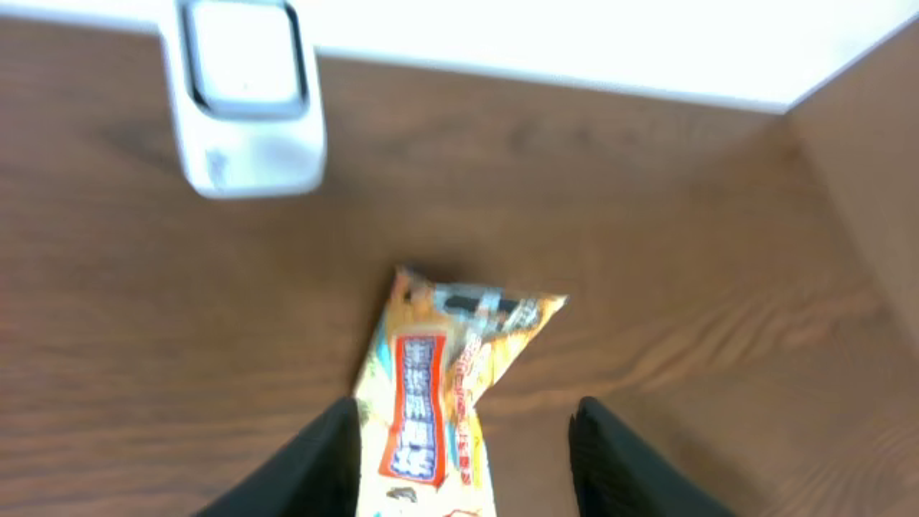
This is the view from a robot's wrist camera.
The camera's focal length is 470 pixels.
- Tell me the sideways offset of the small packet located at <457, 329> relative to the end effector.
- Roughly 3 millimetres left for the small packet located at <457, 329>.
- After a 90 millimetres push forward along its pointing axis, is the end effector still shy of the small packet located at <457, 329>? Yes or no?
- yes
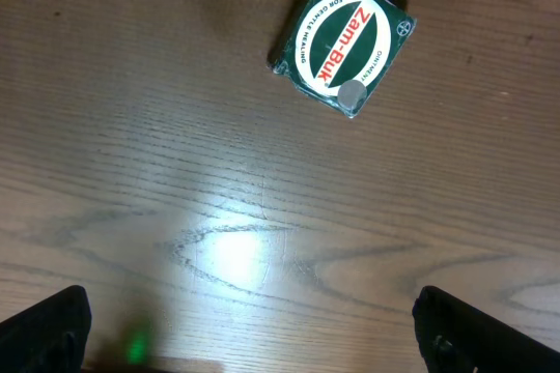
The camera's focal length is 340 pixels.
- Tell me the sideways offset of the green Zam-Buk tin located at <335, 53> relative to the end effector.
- Roughly 49 millimetres right for the green Zam-Buk tin located at <335, 53>.
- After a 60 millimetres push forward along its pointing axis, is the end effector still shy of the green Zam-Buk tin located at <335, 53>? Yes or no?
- yes
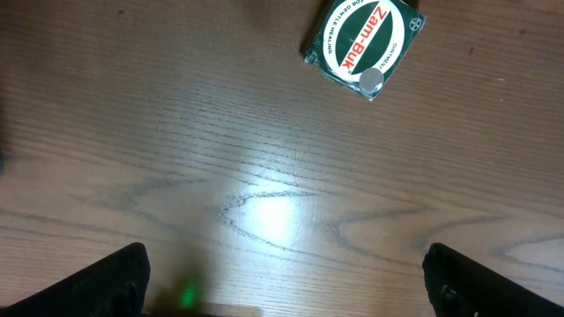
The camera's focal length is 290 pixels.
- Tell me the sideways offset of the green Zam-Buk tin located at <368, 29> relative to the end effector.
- Roughly 56 millimetres right for the green Zam-Buk tin located at <368, 29>.
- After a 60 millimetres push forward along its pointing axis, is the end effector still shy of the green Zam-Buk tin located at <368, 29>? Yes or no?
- yes
